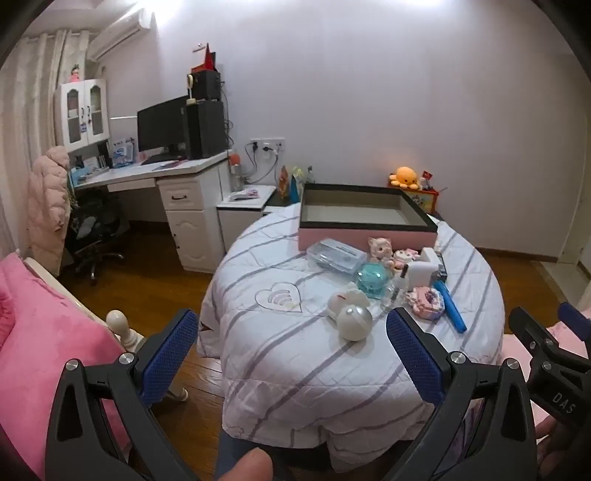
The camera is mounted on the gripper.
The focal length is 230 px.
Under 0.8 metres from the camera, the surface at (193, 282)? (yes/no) No
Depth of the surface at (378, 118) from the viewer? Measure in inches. 49.5 inches
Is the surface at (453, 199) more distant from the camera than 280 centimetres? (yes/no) No
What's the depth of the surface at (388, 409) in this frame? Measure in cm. 19.0 centimetres
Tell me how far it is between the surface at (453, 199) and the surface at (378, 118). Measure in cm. 84.7 centimetres
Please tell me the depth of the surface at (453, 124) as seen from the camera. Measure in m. 1.131 metres
